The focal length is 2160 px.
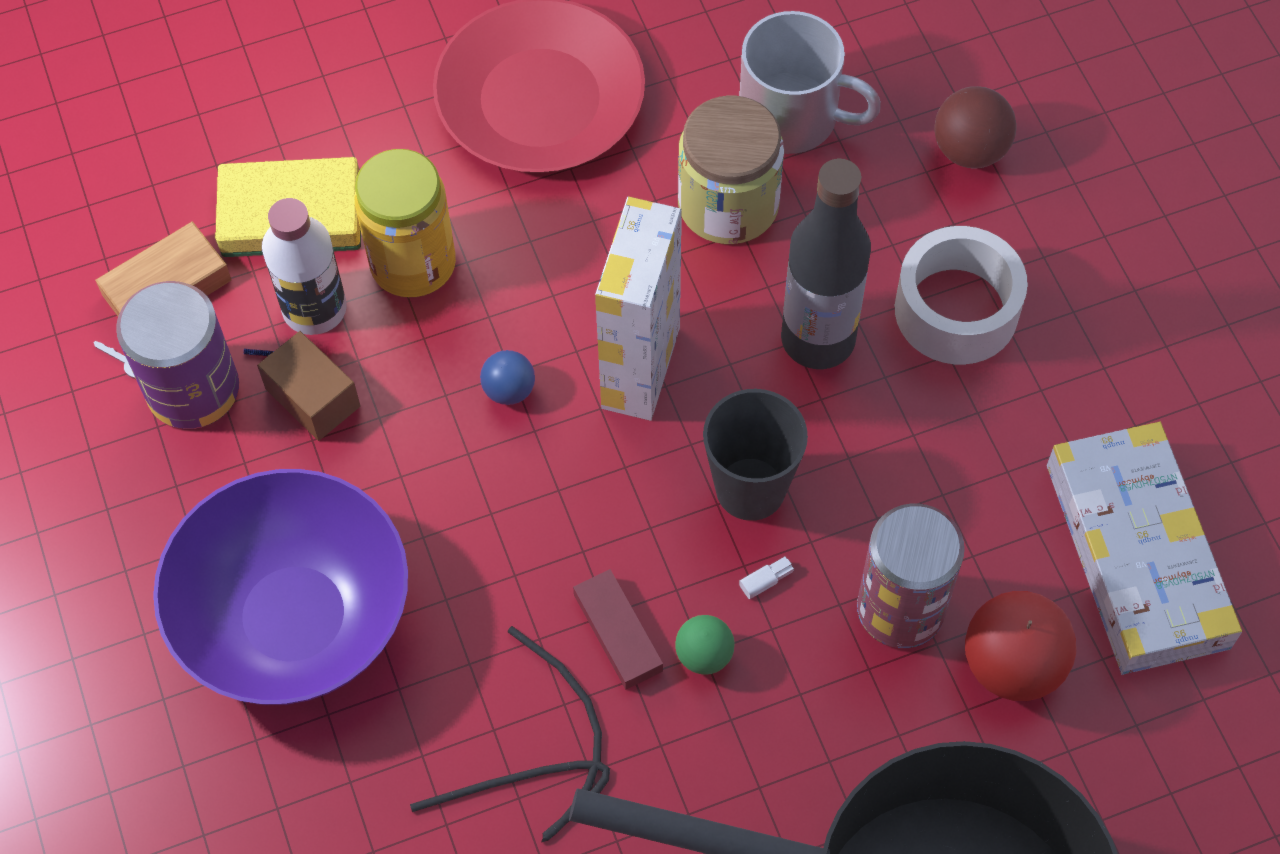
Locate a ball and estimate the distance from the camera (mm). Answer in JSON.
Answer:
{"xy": [975, 127], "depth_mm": 1743}

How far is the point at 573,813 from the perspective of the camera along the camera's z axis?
4.614 feet

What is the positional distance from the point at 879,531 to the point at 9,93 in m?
0.854

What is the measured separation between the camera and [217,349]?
1.629m

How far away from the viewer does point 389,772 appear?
1.567 metres

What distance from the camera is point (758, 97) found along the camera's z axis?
1.752m

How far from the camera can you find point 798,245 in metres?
1.590

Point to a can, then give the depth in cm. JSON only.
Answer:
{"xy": [178, 354], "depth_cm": 159.9}

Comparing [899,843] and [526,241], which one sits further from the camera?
[526,241]

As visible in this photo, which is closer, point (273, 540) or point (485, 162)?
point (273, 540)

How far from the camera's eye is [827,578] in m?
1.633

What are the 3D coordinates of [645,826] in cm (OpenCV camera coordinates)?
(0.4, 26.1, 140.9)

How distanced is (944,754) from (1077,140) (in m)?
0.597

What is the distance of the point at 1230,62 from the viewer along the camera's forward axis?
6.047 ft

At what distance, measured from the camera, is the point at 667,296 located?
1610mm

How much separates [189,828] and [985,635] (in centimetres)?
58.7

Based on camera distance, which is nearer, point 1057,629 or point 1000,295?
point 1057,629

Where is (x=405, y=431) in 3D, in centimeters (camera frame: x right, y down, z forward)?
(-18.4, 0.4, 169.2)

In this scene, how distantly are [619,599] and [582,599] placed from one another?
2.8 centimetres
